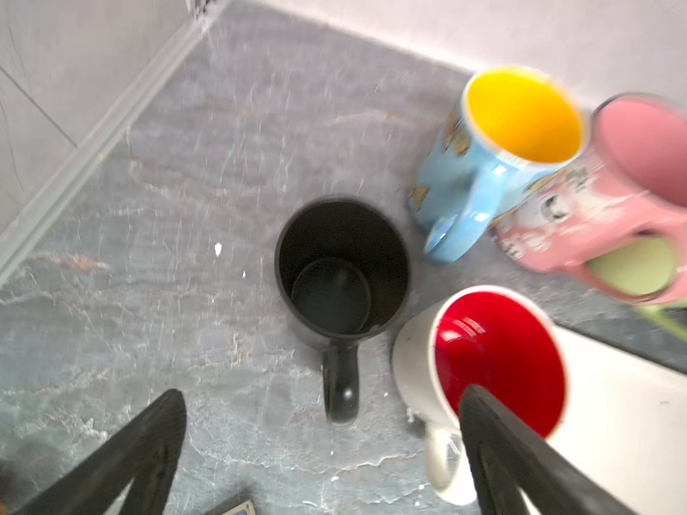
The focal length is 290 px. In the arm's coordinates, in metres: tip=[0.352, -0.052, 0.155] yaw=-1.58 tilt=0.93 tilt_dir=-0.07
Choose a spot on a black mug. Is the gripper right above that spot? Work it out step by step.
Black mug: at (340, 267)
Where the gripper would land: (309, 402)
Offset right in the image ≈ 0.025 m
Offset up in the image ≈ 0.101 m
Image right, in the arm's axes = (cos(yaw), sin(yaw)) = (cos(-1.58), sin(-1.58)) = (-0.009, -1.000)
Image up, in the arm's axes = (-sin(yaw), cos(yaw)) = (1.000, -0.009)
Move = offset right * image right + offset up * image up = 0.025 * (-0.009, -1.000) + 0.101 * (1.000, -0.009) = (0.101, -0.026) m
Target = tip + move = (0.352, -0.052) + (0.101, -0.026) = (0.453, -0.078) m
Length of the move = sqrt(0.101^2 + (-0.026)^2) = 0.104 m
Lined up (within 0.02 m)? 0.104 >= 0.02, so no
